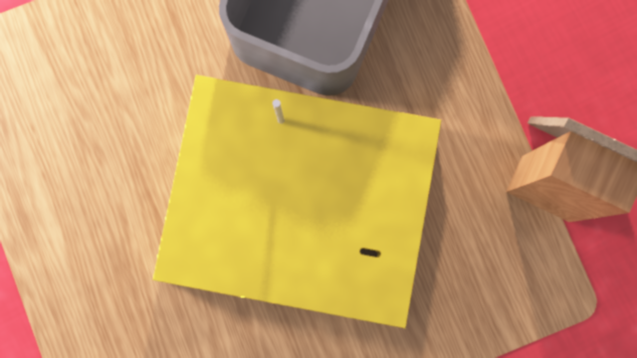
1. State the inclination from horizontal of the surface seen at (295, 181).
0°
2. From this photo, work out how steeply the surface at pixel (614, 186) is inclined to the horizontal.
0°
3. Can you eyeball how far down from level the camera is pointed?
84°
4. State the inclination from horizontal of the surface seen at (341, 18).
0°
